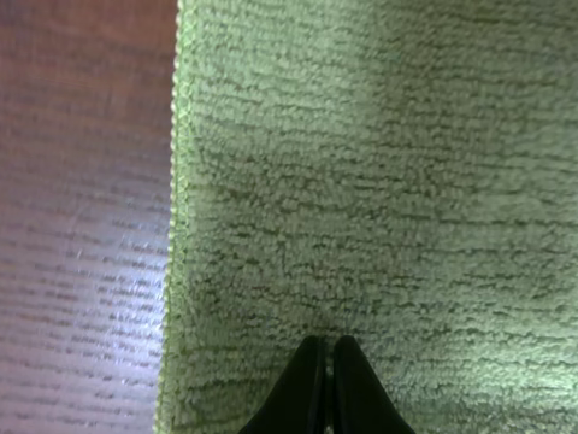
point (329, 181) range from camera - 8.6 cm.
straight-line distance point (279, 293) to point (4, 245) - 6.5 cm.
estimated depth of point (178, 211) - 9.1 cm.
point (36, 117) → point (273, 279) length - 6.4 cm.
camera depth of point (273, 279) - 9.0 cm.
spatial distance point (178, 211) to point (106, 88) - 3.1 cm.
distance camera to point (279, 293) - 9.1 cm.
camera-to-point (36, 117) distance - 9.2 cm.
